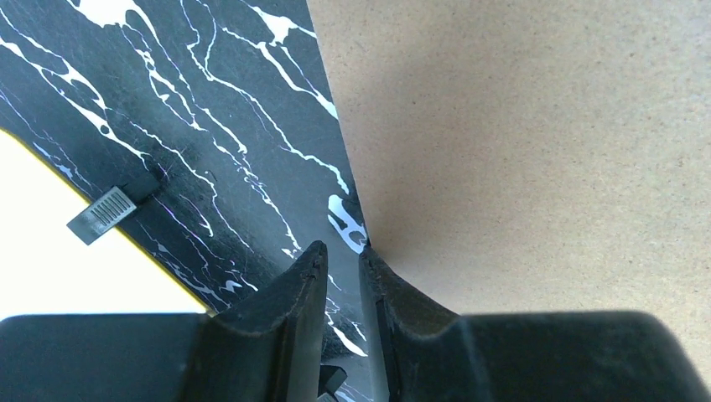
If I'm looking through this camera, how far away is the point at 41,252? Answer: Roughly 16.1 centimetres.
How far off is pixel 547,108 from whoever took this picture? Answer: Roughly 8.7 centimetres.
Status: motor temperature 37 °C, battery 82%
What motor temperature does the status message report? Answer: The motor temperature is reported as 37 °C.
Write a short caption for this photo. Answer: Gripper above a marbled surface
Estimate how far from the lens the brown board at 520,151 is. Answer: Roughly 9.6 centimetres.
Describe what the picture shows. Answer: A black gripper is held over a dark surface with white marble-like veins, with a plain brown board on the right and a bright white item with a yellow edge on the left.
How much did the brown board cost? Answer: Can't tell from the photo
